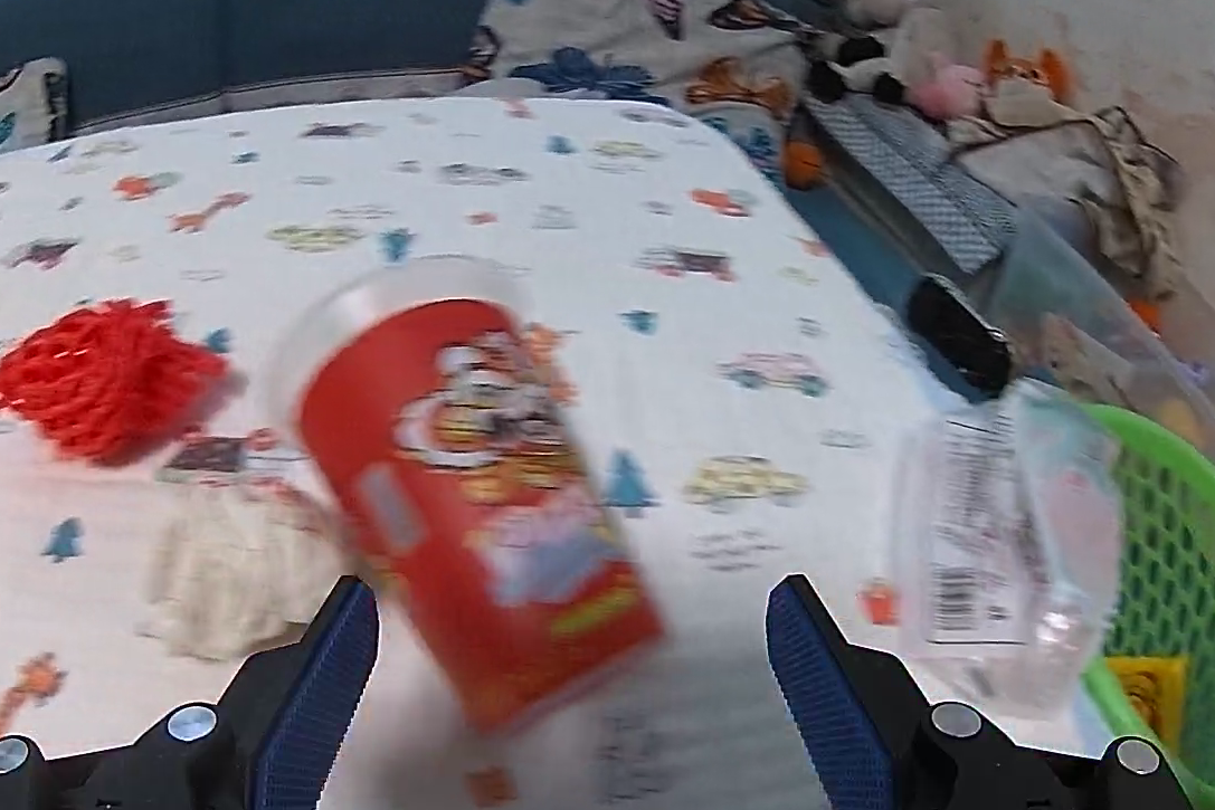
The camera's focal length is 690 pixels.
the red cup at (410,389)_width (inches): 2.4
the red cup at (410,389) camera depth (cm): 16.9
